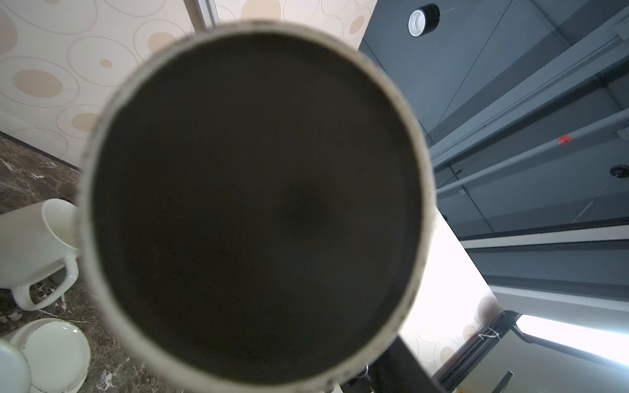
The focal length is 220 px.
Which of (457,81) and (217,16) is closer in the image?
(217,16)

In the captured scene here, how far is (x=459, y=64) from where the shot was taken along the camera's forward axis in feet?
7.404

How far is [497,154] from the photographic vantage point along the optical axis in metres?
2.333

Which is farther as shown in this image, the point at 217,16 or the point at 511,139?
the point at 511,139

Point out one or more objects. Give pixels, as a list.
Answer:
- white cup (30,245)

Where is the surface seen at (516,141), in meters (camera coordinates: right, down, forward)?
(1.998, -0.512, 2.141)

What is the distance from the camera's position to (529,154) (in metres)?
1.577

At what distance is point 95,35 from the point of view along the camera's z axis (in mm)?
388

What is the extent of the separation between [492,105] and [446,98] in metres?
0.709

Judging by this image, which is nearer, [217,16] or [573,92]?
[217,16]

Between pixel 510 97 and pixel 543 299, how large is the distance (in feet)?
5.156

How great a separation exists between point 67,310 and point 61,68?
1.306ft

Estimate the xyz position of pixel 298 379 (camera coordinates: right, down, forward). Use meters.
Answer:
(-0.003, 0.045, 0.059)

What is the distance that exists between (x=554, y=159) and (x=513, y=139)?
1.127 feet

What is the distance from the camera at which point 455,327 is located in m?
0.746

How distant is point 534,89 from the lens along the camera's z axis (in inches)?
63.18

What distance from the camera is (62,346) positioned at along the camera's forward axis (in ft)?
0.764

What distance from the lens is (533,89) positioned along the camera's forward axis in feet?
5.282
